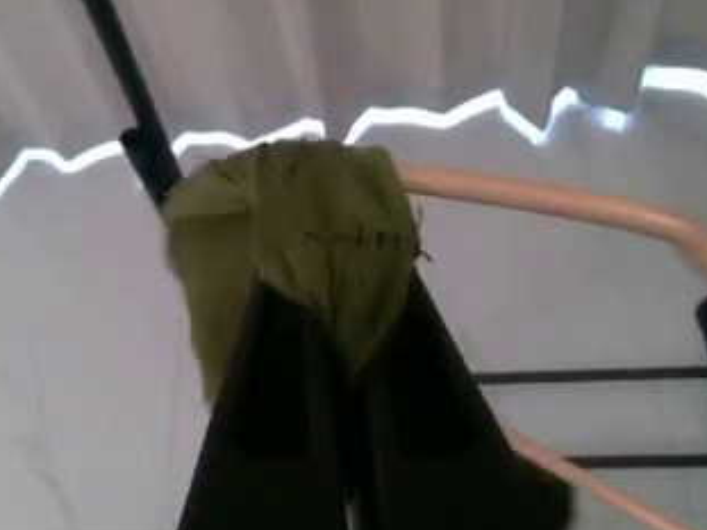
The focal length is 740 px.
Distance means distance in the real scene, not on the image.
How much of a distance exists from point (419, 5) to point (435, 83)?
0.631 feet

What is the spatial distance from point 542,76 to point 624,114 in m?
0.215

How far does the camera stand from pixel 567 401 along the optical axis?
123.8cm

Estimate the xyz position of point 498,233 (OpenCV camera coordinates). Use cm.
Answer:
(26.8, -6.1, 141.8)

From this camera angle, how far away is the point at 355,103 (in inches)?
59.62

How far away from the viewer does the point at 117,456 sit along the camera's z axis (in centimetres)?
124.4

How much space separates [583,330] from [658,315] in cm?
12.6

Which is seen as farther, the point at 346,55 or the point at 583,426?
the point at 346,55

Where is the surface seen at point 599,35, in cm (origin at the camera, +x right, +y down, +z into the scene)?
(44.4, -42.1, 138.9)

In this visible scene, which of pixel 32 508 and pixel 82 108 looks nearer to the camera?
pixel 32 508

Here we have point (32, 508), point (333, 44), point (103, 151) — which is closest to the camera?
point (32, 508)

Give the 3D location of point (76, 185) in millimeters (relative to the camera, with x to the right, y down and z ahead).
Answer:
(-615, -177, 1563)

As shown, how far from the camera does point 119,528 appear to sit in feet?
3.868

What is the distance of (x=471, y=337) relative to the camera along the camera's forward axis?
1311 millimetres

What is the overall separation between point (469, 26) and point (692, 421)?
76.8cm

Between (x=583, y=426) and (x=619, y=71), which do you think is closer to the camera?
(x=583, y=426)

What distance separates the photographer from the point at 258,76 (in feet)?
4.729

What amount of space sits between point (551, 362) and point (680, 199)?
1.353 ft

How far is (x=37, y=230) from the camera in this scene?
1.513 m

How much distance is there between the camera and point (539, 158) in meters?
1.498

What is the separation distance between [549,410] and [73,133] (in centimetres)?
109.6

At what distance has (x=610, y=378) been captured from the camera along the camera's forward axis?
125.0 cm

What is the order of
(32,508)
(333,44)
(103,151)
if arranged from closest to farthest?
(32,508), (333,44), (103,151)
